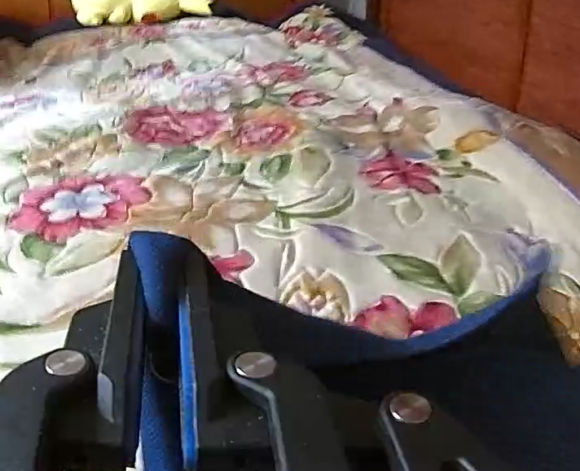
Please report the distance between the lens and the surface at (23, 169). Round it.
approx. 69 centimetres
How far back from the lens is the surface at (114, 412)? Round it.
approx. 7 centimetres
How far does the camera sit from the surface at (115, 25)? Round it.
approx. 132 centimetres
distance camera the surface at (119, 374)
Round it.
approx. 8 centimetres
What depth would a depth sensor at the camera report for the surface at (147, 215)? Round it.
approx. 63 centimetres
